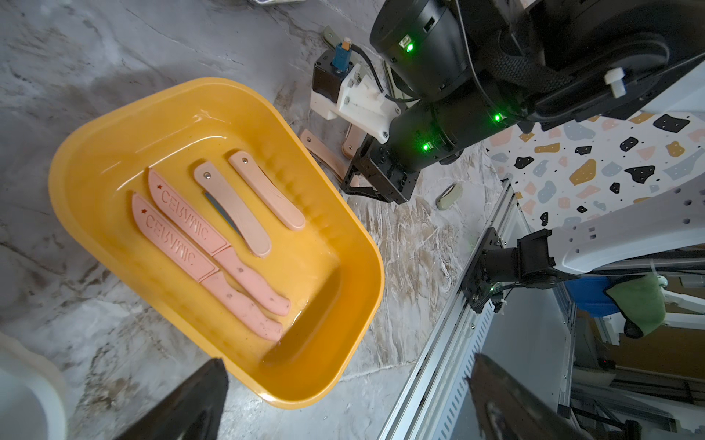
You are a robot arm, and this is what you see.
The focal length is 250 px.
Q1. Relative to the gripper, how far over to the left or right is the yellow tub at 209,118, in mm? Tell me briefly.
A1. Just about 125 mm left.

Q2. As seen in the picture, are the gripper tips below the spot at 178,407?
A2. No.

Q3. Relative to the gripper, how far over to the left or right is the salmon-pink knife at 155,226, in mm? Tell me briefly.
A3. Just about 158 mm left.

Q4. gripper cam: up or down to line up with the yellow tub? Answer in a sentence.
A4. It's up.

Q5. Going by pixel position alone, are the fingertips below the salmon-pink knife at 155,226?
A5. Yes.

